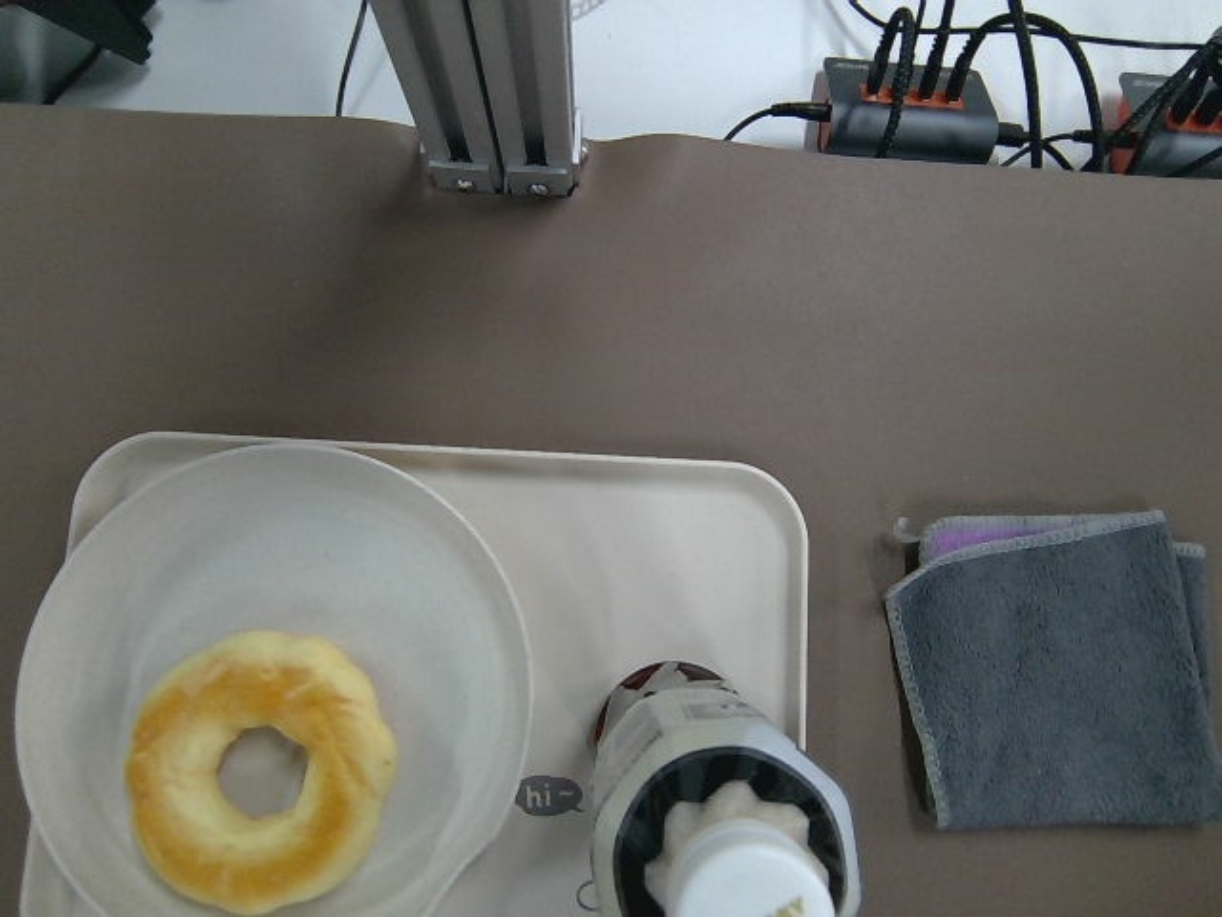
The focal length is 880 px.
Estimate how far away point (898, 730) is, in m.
0.37
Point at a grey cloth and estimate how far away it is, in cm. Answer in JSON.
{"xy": [1051, 635], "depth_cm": 37.2}
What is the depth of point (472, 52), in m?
0.32
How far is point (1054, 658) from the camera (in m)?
0.37
